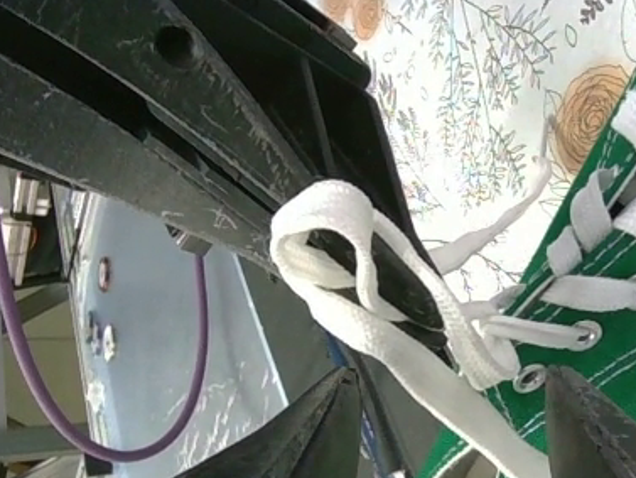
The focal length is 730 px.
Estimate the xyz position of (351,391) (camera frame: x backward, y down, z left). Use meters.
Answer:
(-0.131, 0.027, -0.006)

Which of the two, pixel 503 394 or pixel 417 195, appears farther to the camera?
pixel 417 195

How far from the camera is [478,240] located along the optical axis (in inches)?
10.34

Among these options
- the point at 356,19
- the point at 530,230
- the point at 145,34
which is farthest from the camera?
the point at 356,19

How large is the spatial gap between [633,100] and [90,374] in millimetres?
831

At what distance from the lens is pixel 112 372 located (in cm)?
80.3

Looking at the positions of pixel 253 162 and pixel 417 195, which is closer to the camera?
pixel 253 162

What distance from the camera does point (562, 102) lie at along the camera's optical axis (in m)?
0.254

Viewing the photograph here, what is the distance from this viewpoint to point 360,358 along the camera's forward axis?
368 millimetres

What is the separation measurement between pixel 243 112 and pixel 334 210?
29 mm

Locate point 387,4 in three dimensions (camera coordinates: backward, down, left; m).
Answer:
(-0.367, -0.115, -0.036)

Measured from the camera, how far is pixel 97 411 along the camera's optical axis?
858 millimetres

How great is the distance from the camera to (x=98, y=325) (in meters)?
0.863

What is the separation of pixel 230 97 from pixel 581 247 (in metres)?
0.084

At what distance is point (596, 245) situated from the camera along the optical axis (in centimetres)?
16.1

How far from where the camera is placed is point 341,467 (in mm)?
122

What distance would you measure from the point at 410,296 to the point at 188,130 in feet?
0.190

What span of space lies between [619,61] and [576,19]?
28mm

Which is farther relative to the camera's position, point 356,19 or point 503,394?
point 356,19

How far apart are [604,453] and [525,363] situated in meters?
0.087

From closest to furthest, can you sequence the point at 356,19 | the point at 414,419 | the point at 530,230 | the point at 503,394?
the point at 503,394, the point at 530,230, the point at 414,419, the point at 356,19

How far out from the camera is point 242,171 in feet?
0.525

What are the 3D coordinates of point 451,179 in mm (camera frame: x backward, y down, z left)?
(-310, -25, -58)
